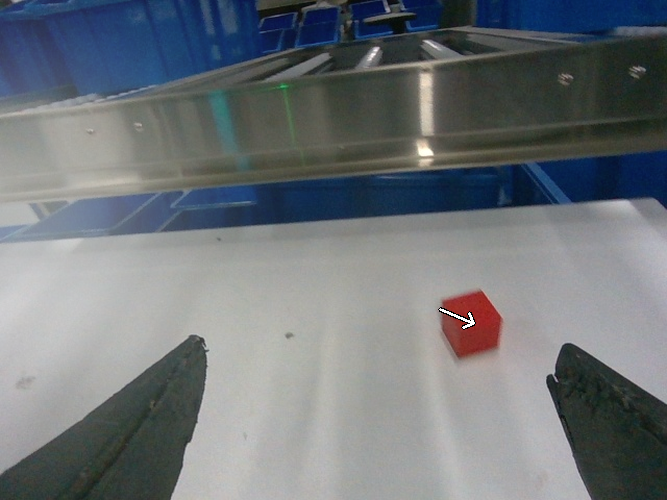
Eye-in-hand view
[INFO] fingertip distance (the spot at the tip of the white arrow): 23.7 cm
